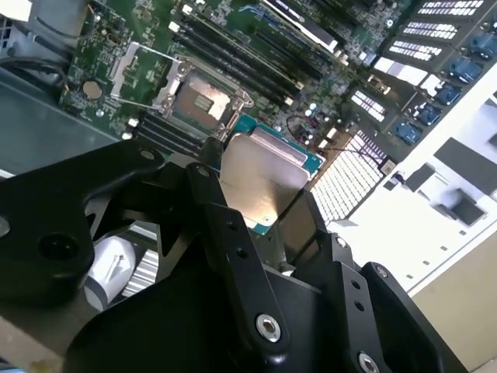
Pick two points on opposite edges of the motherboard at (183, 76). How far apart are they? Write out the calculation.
Physical span: about 33.0 cm
Endpoints: (69, 76), (359, 76)
Span in pixels = 359 - 69 = 290 px
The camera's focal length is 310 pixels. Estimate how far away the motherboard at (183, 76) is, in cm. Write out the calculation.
Depth = focal length * physical span / span in pixels = 310 * 33.0 / 290 = 35.3 cm
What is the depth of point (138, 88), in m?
0.351
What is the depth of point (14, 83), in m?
0.344
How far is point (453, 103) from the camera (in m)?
0.227
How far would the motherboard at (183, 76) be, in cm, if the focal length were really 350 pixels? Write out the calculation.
Depth = focal length * physical span / span in pixels = 350 * 33.0 / 290 = 39.8 cm
